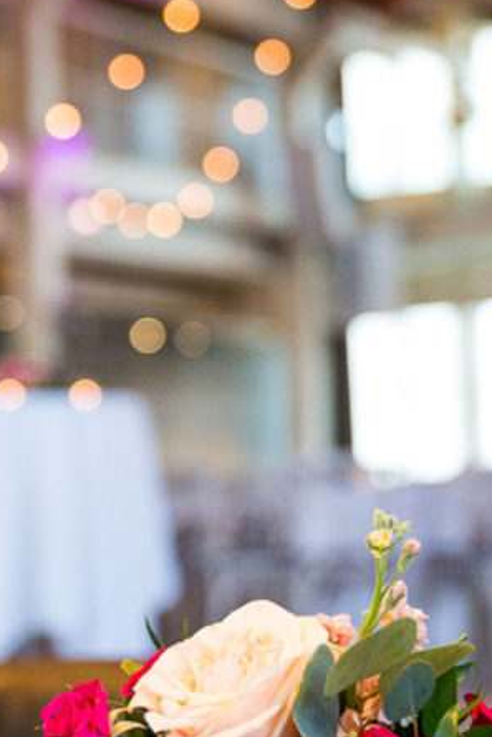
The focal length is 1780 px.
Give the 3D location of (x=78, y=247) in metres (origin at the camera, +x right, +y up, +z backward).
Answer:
(-1.27, 0.92, -13.47)

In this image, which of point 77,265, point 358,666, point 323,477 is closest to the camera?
point 358,666

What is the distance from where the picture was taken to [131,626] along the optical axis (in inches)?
203

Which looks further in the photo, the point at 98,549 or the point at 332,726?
the point at 98,549

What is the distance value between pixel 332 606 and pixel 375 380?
7598 millimetres

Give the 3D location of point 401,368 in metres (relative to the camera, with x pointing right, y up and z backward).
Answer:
(1.39, 0.00, -15.93)

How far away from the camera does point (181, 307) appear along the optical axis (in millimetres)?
15463

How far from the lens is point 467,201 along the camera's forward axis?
49.1ft

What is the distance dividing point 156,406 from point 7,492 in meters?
10.6

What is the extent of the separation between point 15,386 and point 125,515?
1.66 ft

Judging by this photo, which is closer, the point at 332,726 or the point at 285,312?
the point at 332,726

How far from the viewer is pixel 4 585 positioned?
4963mm

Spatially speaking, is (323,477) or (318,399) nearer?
(323,477)

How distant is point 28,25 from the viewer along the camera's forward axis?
38.6 feet

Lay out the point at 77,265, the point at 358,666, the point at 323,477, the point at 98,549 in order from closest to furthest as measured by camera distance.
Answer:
1. the point at 358,666
2. the point at 98,549
3. the point at 323,477
4. the point at 77,265

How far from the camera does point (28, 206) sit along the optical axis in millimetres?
11981

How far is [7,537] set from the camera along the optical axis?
504 cm

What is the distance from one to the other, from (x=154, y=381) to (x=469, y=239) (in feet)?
9.94

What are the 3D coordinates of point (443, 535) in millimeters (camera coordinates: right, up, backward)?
(923, -782, -8371)

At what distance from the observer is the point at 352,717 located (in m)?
1.01

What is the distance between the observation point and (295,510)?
27.0 feet

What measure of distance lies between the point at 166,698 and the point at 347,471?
28.2 ft

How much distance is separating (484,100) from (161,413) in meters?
3.91
